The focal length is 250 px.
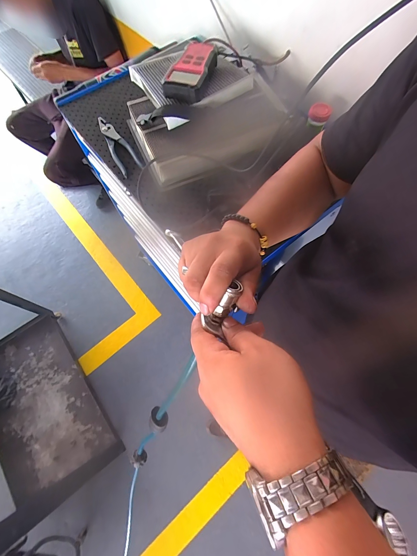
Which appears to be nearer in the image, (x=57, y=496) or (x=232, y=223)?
(x=232, y=223)

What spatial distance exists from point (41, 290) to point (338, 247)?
5.440 feet

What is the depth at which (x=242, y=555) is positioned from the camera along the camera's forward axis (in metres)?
1.008

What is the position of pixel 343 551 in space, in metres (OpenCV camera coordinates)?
(0.066, 0.133, 0.122)

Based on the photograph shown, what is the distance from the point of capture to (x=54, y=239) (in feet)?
5.232

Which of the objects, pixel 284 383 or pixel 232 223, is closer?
pixel 284 383

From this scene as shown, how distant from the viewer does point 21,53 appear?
1636 millimetres

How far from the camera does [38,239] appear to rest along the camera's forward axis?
63.91 inches

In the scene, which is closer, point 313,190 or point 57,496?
point 313,190

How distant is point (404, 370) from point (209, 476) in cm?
124.4

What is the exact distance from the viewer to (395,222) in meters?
0.210

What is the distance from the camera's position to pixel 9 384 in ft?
4.013

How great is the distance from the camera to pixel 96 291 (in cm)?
146.7

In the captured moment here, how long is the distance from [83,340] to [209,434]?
0.794m

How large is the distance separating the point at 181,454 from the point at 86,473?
0.504 metres

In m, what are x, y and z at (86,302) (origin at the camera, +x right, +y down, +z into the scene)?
(-0.702, 0.143, 1.438)

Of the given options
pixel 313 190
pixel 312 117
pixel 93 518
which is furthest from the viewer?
pixel 93 518

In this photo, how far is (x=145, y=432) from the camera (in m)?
1.175

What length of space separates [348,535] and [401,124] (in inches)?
12.62

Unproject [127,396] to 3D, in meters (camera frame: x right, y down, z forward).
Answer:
(-0.406, 0.595, 1.260)

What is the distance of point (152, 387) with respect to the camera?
129.3 cm

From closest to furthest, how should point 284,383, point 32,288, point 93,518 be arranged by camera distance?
point 284,383 < point 93,518 < point 32,288

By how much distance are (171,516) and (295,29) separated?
167.1 cm
